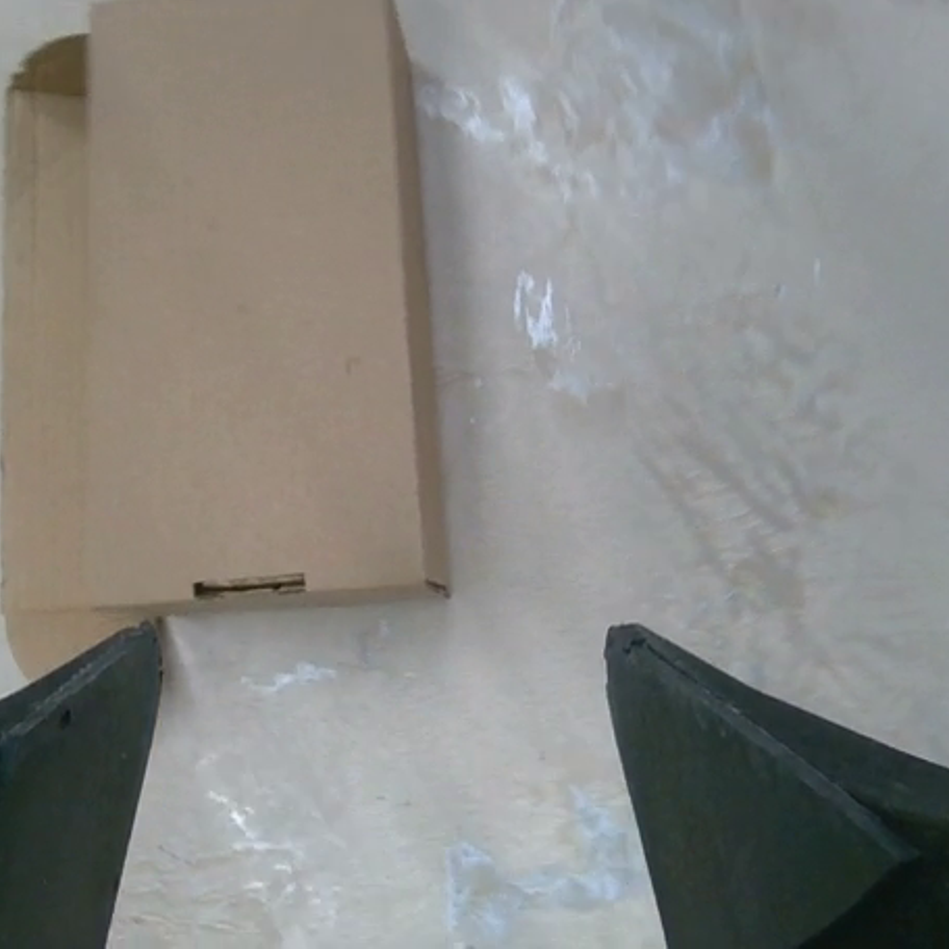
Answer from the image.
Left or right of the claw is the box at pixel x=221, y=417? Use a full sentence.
The box at pixel x=221, y=417 lies to the gripper's left.

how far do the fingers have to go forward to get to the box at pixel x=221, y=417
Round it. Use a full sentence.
Along the tool axis, the box at pixel x=221, y=417 sits beyond the tool tip by 4 in.

